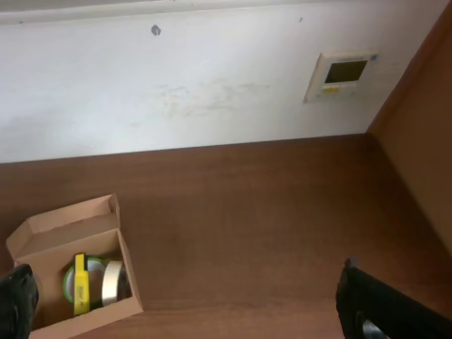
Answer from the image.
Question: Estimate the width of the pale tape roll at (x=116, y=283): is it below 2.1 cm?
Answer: no

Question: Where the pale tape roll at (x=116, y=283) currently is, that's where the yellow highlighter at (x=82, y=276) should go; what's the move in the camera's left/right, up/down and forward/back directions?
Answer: right by 6.8 cm, down by 0.4 cm, back by 2.6 cm

